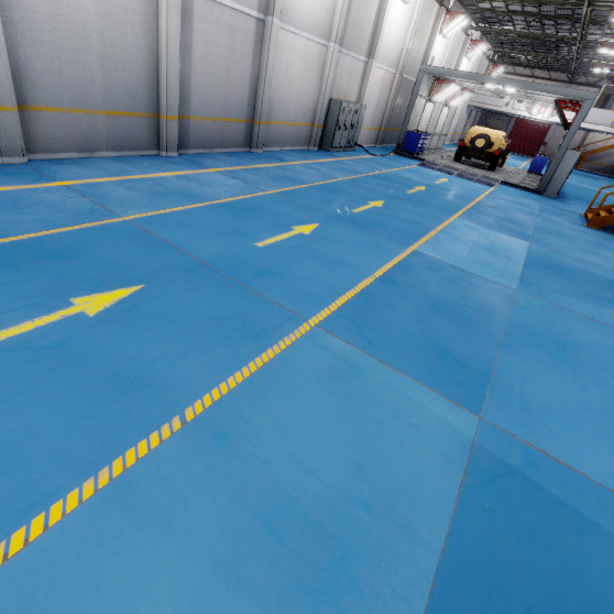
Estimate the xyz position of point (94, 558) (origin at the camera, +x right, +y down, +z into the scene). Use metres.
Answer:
(-1.22, 1.43, 2.03)

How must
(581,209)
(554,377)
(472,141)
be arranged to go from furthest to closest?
(472,141) → (581,209) → (554,377)

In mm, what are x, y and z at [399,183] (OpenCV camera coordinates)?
(3510, -4739, 13379)

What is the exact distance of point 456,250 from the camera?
7965mm

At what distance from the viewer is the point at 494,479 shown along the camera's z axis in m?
3.09

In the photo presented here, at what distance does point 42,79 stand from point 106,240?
4863mm

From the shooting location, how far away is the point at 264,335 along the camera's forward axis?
4.03 m

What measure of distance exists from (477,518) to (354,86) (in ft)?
62.2

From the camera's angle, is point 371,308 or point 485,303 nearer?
point 371,308

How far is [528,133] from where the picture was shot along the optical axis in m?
43.5

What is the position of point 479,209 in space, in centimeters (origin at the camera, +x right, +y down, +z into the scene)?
(583, -334, 1211)

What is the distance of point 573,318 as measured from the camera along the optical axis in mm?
6160

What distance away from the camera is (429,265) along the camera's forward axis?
6.86m

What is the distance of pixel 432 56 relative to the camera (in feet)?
76.8

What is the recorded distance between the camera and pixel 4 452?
7.79ft

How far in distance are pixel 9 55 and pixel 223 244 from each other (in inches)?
228

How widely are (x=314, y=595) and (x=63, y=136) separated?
383 inches

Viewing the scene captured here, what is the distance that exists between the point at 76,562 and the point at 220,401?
1.40 m

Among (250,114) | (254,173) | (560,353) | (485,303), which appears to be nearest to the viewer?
(560,353)

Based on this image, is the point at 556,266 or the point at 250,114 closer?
the point at 556,266

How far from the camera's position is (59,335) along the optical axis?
336 centimetres

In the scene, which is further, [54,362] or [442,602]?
[54,362]

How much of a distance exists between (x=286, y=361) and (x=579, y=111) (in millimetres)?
19678
